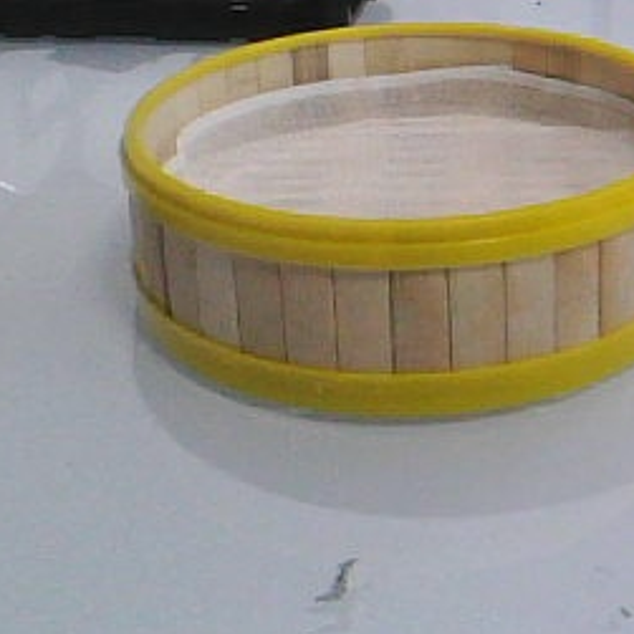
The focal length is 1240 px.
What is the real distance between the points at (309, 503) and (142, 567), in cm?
5.0
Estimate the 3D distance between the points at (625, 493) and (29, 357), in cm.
22.0
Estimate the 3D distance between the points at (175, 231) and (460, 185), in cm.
13.0
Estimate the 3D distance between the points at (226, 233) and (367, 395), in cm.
6.8
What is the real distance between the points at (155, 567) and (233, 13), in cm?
46.9
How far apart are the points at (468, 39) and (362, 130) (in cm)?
6.6
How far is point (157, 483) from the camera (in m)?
0.378
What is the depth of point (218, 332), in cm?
41.0
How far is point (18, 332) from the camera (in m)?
0.459
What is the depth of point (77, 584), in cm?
33.9
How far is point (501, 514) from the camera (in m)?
0.364
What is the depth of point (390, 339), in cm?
39.0
